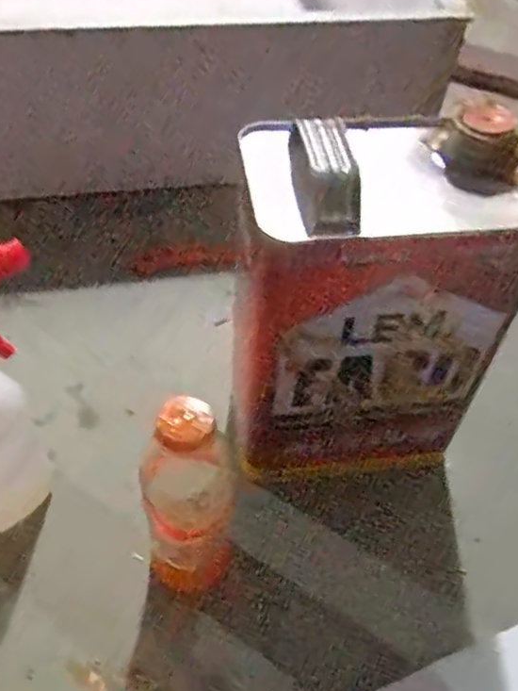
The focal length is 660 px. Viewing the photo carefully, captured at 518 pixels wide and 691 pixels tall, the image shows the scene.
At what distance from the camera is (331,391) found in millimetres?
437

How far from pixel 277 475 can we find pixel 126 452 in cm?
13.0

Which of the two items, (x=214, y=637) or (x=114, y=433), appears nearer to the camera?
(x=214, y=637)

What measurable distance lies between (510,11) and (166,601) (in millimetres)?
1205

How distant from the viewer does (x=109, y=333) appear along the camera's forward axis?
611mm

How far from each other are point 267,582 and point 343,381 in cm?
15.9

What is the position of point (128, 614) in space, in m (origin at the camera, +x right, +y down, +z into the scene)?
(-0.090, 0.185, 0.442)

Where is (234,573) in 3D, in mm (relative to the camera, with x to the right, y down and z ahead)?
(-18, 166, 469)

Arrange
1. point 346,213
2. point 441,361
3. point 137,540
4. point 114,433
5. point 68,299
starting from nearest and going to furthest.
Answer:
point 346,213 → point 441,361 → point 137,540 → point 114,433 → point 68,299

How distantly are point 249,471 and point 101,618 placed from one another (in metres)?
0.145

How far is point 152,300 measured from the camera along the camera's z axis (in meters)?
0.647

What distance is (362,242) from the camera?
339 mm

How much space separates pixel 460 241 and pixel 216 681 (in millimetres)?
313

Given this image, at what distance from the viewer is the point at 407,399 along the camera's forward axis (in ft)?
1.493

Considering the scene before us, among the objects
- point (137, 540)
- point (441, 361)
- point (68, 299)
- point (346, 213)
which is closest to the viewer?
point (346, 213)

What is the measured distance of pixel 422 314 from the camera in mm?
396

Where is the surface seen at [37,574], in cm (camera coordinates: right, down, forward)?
(-15.9, 16.4, 46.0)

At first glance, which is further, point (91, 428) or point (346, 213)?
point (91, 428)

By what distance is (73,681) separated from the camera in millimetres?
409

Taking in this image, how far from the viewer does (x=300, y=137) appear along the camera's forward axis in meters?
0.367

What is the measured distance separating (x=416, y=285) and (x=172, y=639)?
28.2cm

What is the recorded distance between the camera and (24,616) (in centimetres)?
44.0

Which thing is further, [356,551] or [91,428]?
[91,428]
